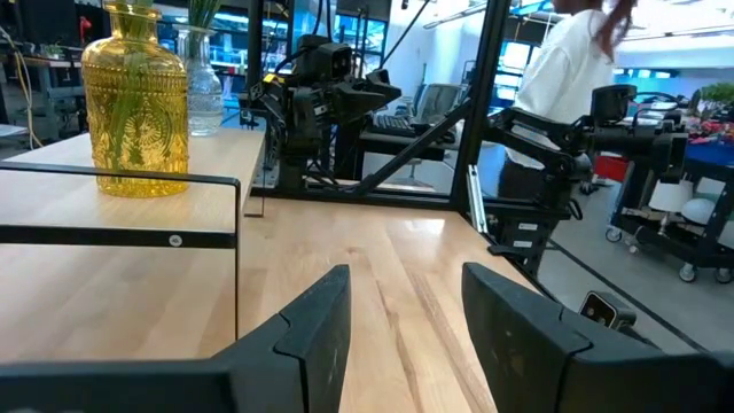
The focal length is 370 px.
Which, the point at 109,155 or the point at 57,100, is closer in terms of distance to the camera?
the point at 109,155

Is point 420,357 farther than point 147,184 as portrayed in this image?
Yes

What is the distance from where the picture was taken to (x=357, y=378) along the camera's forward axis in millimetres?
315

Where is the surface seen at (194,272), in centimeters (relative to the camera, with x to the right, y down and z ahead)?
(-21.4, 7.6, 45.0)

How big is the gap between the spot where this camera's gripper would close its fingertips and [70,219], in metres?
0.229

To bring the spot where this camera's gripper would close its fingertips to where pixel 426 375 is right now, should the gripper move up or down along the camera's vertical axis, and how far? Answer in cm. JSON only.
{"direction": "down", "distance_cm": 12.7}

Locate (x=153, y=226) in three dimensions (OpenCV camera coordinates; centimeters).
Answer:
(-13.9, 1.0, 23.6)

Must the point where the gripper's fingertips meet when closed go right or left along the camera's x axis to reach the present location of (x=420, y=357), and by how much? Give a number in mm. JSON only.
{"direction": "right", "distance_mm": 37}

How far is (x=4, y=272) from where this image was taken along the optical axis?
40.2 cm

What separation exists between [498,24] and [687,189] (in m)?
3.538

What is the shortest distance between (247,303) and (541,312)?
1.246ft

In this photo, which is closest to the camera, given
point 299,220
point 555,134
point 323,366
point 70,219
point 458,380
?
point 323,366

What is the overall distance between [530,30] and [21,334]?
4.880 metres

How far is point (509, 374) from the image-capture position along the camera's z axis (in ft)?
0.256

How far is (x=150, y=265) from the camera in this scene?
1.485ft

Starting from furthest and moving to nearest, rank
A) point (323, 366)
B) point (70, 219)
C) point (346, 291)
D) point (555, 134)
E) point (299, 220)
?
point (555, 134)
point (299, 220)
point (70, 219)
point (346, 291)
point (323, 366)

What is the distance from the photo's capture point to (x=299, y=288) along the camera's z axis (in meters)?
0.451

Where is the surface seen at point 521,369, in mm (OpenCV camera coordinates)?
(30, 32, 73)

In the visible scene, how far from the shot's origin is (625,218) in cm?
364.3

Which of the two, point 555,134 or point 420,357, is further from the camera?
point 555,134

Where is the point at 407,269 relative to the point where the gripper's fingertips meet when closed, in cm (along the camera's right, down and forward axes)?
(4.2, 6.2, 40.2)

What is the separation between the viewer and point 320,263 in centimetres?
51.2

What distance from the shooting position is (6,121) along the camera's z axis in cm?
373.9

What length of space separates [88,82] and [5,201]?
9.2 centimetres

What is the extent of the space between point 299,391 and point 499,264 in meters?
0.581

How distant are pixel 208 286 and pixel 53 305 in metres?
0.141

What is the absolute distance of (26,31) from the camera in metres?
3.832
